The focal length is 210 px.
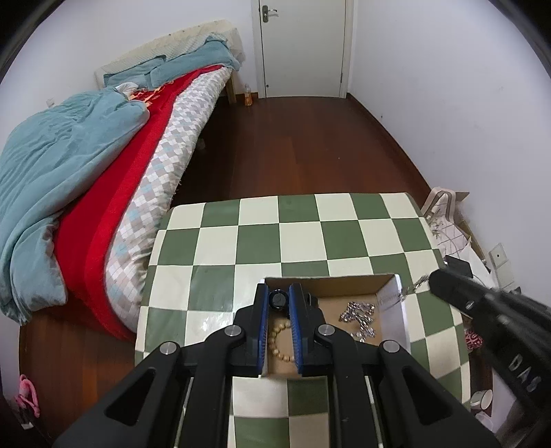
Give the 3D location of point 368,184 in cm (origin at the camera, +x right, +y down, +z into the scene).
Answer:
(50.9, -27.3, 108.0)

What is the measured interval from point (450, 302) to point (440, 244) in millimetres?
711

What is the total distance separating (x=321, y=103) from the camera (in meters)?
1.743

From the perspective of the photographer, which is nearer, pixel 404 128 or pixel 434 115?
pixel 434 115

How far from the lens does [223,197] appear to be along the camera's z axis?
1042mm

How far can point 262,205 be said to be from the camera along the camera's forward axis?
1.345 ft

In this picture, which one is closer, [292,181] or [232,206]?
[232,206]

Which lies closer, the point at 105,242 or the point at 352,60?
the point at 105,242

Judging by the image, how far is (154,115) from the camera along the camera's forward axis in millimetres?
649

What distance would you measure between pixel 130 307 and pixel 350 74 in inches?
95.81

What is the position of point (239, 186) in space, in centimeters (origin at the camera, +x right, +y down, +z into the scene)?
(-20.0, -25.2, 108.8)

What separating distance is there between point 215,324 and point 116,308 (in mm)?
225

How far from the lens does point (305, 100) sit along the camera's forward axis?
1796 millimetres

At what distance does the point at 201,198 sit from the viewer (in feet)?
3.436

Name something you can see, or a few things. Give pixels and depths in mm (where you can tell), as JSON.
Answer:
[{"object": "small black ring", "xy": [279, 300]}, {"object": "white cardboard box", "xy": [399, 310], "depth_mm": 223}, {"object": "white door", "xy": [300, 48]}, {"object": "green-and-cream checkered table", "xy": [310, 234], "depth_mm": 368}, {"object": "thin silver chain", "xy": [412, 288]}, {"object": "bed", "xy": [106, 175], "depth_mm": 438}]

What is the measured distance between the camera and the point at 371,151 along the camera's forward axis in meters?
1.268

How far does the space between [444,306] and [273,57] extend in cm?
218.9

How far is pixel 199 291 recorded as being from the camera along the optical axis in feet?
1.027
